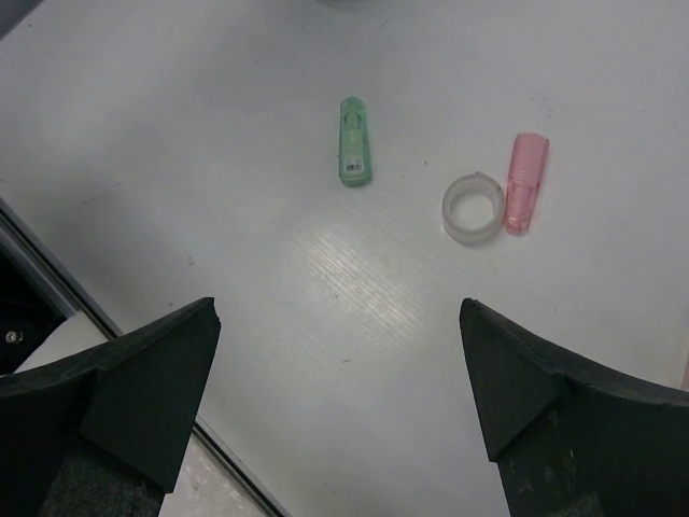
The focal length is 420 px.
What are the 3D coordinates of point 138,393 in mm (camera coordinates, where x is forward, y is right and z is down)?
(95, -49, 31)

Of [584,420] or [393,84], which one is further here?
[393,84]

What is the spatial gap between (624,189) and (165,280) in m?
0.39

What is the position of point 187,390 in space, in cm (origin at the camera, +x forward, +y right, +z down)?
(12.3, -4.9, 4.0)

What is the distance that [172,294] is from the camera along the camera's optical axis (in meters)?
0.36

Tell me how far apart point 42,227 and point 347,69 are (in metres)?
0.33

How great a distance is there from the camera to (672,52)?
1.183 ft

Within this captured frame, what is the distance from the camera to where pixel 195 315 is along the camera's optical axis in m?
0.13

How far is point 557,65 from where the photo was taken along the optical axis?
37.3 cm

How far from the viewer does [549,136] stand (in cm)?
35.5

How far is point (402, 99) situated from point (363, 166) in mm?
82

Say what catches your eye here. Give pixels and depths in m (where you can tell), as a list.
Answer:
- mint-green block [354, 143]: 0.367 m
- pink block [524, 180]: 0.335 m
- white tape ring [473, 210]

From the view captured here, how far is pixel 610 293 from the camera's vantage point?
12.27 inches

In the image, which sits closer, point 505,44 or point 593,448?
point 593,448

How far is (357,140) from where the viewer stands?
367mm

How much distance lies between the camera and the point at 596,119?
35.3cm

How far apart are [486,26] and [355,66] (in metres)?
0.13

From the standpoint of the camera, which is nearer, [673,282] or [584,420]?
[584,420]
